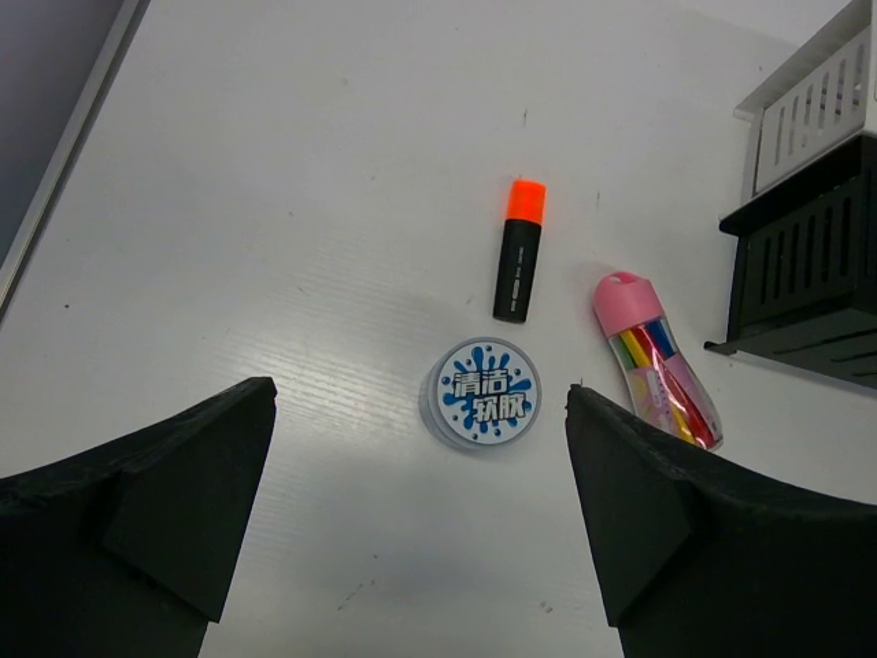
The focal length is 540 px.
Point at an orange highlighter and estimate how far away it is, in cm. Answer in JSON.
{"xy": [522, 232], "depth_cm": 38.4}
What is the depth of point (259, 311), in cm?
36.5
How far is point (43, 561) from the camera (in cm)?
6.4
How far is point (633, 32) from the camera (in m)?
0.452
